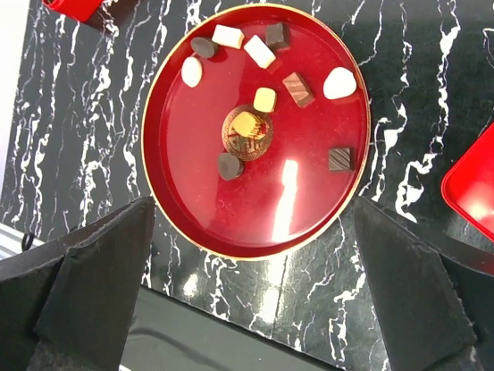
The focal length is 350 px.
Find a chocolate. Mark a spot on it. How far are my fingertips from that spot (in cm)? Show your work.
Where the fingertips would meet: at (252, 206), depth ≈ 14.9 cm
Chocolate: at (297, 88), depth ≈ 39.2 cm
Forward = object depth - fingertip depth = 39.2 - 14.9 = 24.3 cm
Right of the fingertips ≈ 4.8 cm
Down from the fingertips ≈ -9.9 cm
Straight-line distance = sqrt(forward^2 + right^2 + down^2) = sqrt(24.3^2 + 4.8^2 + (-9.9)^2) = 26.7 cm
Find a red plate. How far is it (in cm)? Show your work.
Location: (263, 214)
Edges: (255, 4), (255, 257)
Size in pixels = 257 - 4 = 253 px
True size ≈ 29.7 cm
Distance from the camera = focal length * true size / size in pixels = 350 * 29.7 / 253 = 41.1 cm
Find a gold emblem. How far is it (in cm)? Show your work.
Location: (246, 147)
Edges: (234, 155), (258, 112)
Size in pixels = sqrt((258 - 234)^2 + (155 - 112)^2) = 49 px
True size ≈ 6.2 cm
Distance from the camera = focal length * true size / size in pixels = 350 * 6.2 / 49 = 44.3 cm
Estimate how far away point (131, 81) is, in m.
0.530
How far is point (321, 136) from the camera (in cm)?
39.3
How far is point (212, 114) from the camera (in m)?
0.460
